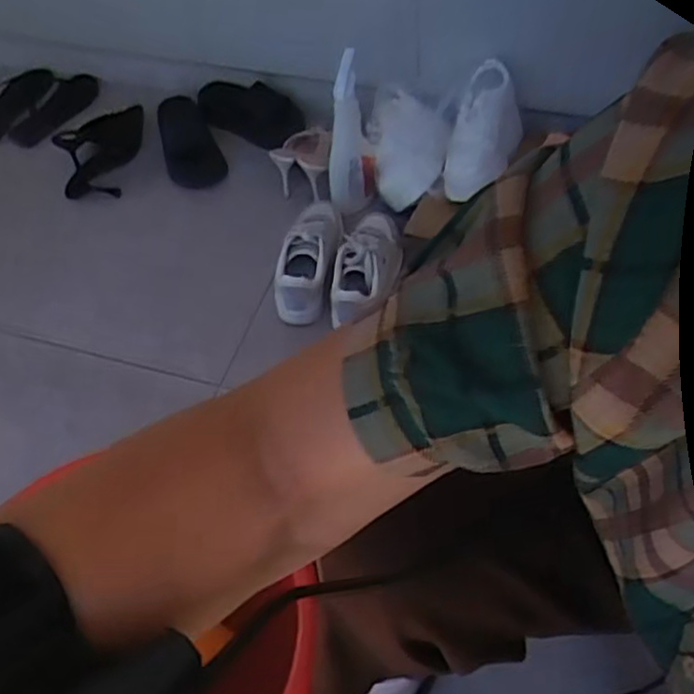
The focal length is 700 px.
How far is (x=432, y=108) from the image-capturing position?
114.9 cm

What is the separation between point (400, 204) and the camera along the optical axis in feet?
3.783

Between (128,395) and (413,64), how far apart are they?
73.9 centimetres

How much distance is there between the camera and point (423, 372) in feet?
0.778

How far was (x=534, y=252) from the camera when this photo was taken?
0.758 ft

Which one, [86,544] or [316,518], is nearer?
[86,544]

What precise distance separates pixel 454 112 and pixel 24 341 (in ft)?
2.569

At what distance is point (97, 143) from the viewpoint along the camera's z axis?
4.407 ft

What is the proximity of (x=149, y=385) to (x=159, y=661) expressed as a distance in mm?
891

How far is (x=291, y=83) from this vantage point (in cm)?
134.4

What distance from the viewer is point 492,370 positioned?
9.00 inches

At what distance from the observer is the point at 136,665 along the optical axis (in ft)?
0.705

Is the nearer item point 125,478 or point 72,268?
point 125,478

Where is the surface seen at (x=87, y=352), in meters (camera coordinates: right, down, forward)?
(-0.413, 0.008, 1.118)

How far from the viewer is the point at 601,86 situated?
1269 mm

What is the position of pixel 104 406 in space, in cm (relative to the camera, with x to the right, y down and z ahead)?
(-36.4, 8.9, 105.2)

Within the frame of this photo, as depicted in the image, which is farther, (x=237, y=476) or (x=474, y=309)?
(x=237, y=476)

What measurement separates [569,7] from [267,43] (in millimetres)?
513

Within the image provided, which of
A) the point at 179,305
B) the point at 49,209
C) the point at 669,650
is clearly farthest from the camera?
the point at 49,209

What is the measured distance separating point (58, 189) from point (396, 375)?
4.001 feet

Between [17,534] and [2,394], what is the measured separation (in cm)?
95.3

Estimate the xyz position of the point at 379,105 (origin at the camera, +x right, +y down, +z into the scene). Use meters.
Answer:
(0.055, -0.408, 1.186)

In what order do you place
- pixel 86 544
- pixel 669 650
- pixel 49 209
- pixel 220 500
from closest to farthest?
1. pixel 86 544
2. pixel 220 500
3. pixel 669 650
4. pixel 49 209
